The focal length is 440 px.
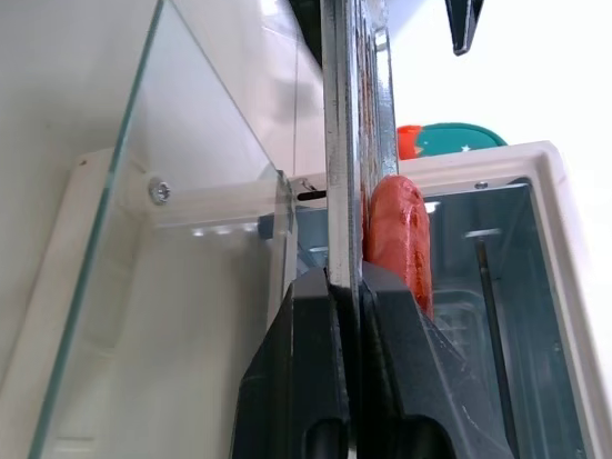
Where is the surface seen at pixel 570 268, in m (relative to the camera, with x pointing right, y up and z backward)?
(0.129, -0.019, -0.212)

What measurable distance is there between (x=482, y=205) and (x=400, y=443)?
9.27 inches

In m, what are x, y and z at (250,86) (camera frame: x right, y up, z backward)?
(-0.047, 0.120, -0.370)

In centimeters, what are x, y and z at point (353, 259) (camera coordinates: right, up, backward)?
(0.8, -0.5, -7.8)

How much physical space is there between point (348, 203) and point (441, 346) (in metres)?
0.029

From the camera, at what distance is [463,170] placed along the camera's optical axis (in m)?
0.267

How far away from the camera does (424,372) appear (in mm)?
59

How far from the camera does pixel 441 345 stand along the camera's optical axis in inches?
2.62

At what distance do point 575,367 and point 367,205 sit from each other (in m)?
0.153

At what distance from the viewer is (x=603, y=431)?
0.181 meters

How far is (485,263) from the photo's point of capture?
1.000ft

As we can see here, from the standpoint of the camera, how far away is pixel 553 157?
23.8cm

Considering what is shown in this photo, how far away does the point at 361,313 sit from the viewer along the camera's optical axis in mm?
73

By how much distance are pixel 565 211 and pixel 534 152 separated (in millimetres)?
40

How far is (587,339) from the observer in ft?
0.645

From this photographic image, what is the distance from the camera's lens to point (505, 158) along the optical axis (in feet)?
0.837

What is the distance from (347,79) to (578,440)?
0.687ft

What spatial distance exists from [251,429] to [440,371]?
2.7cm
